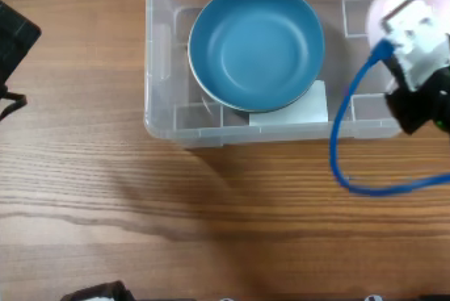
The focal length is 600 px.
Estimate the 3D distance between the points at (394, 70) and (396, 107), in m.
0.04
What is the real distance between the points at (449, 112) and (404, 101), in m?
0.06
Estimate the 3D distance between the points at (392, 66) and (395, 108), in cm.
4.7
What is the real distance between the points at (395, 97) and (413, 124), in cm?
5.1
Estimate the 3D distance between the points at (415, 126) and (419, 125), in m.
0.005
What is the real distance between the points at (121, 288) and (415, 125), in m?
0.40
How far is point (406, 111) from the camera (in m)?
0.63
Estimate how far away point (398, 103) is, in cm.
61.7
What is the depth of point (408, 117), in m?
0.64
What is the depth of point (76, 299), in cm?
68.7
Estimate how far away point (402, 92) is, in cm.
61.2
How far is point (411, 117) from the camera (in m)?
0.64
